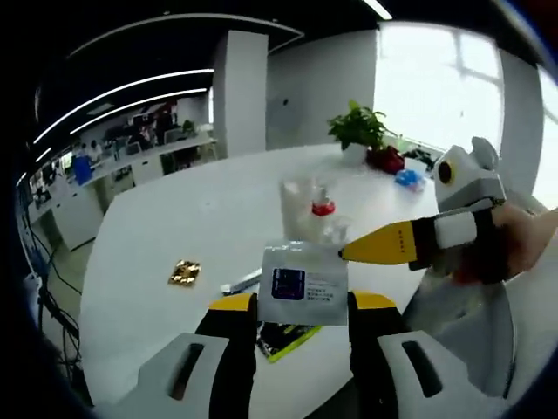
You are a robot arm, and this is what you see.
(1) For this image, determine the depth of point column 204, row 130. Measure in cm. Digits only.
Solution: 369
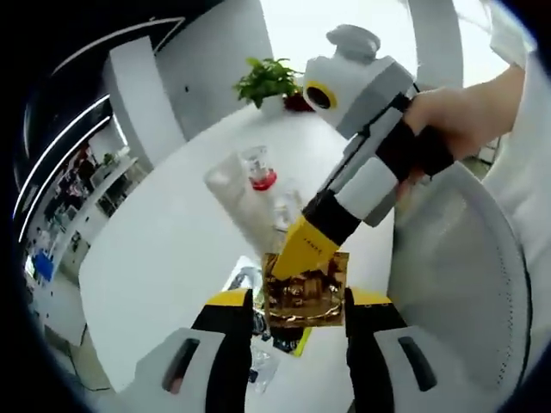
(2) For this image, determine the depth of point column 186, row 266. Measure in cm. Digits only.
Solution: 32
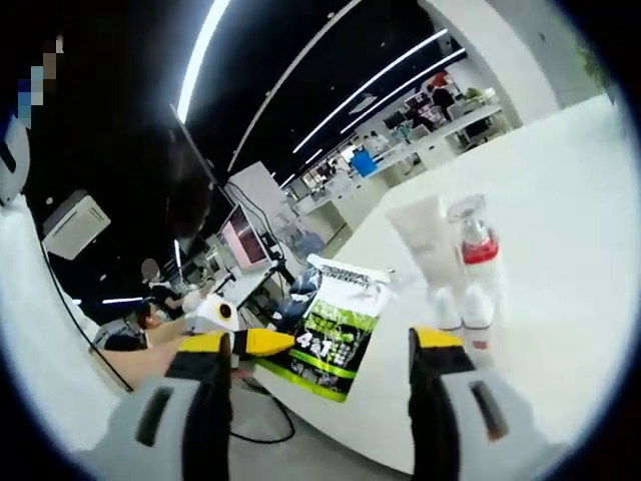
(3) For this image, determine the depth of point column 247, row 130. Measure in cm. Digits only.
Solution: 336
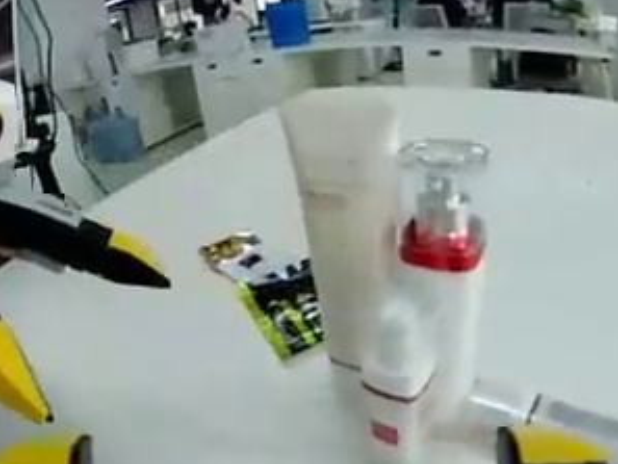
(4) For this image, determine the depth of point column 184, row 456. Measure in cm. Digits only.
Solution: 24
